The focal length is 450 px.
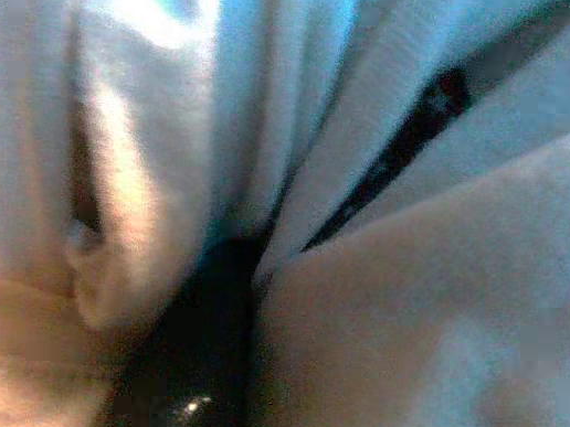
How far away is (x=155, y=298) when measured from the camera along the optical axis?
6.8 centimetres

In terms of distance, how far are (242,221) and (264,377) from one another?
2.5 centimetres

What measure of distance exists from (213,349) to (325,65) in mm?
43

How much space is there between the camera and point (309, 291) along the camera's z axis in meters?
0.07

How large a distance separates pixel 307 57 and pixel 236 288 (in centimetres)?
3.6

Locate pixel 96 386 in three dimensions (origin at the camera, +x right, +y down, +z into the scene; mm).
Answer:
(-30, 27, 70)

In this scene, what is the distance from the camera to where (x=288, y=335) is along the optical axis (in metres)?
0.07

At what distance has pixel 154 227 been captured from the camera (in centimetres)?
6.2

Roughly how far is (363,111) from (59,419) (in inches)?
2.70

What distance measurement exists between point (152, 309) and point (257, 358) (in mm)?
18

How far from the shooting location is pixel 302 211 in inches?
2.86

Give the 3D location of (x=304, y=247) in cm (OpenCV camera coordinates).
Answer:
(0.3, 0.6, 7.3)

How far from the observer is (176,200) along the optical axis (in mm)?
63

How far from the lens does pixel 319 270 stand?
6.6 centimetres

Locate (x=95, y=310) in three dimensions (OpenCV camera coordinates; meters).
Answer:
(-0.028, 0.014, 0.066)

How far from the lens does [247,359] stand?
64 millimetres

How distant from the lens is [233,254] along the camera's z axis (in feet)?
0.24
